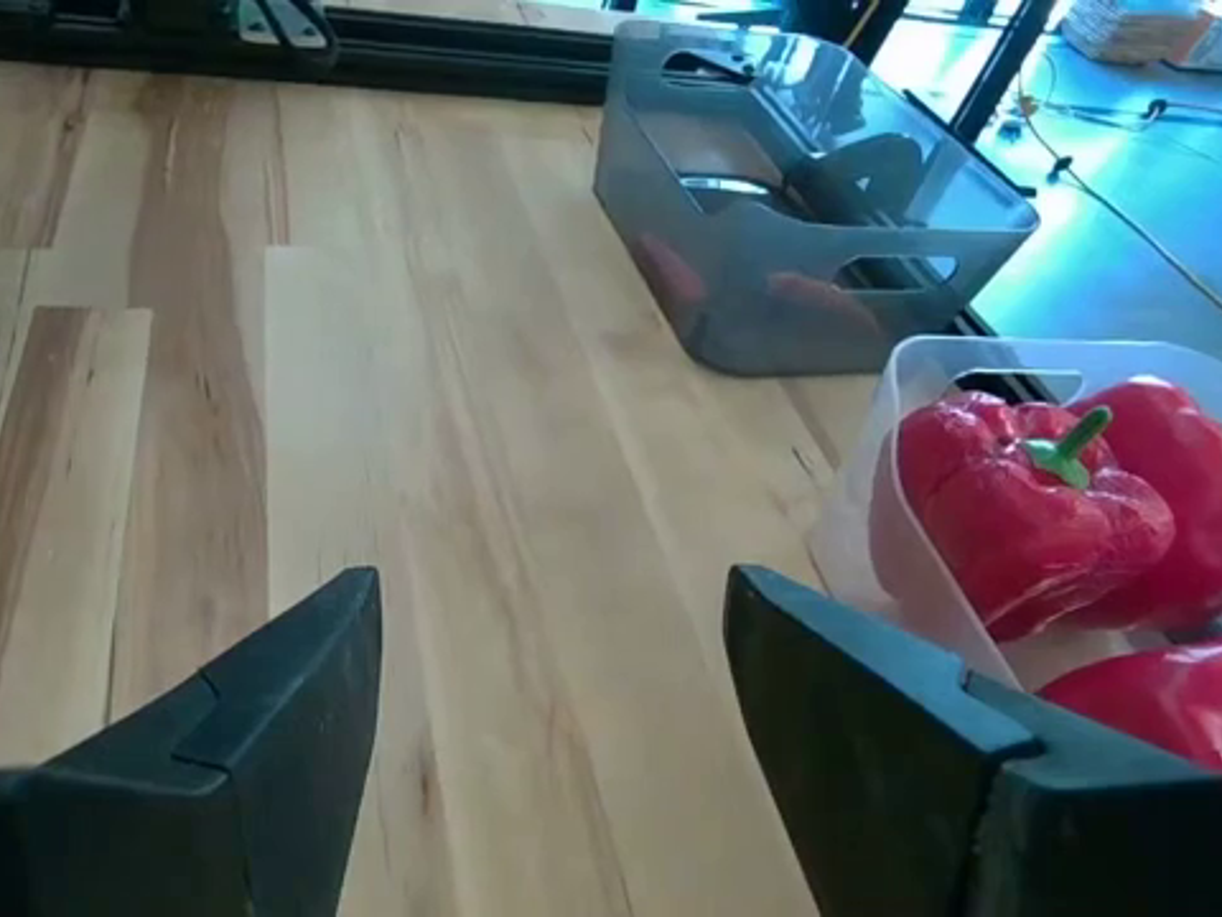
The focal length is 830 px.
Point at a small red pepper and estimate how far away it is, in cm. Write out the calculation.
Position in the image: (1202, 462)
Endpoints: (1179, 628), (1182, 391)
Apparent size = sqrt((1182 - 1179)**2 + (628 - 391)**2) = 237 px
Physical size ~ 7.2 cm
Depth = focal length * physical size / apparent size = 830 * 7.2 / 237 = 25.2 cm
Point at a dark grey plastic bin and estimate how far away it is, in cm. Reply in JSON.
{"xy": [879, 207], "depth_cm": 45.3}
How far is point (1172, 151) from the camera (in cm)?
330.3
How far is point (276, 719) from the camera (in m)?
0.064
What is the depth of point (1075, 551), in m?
0.211
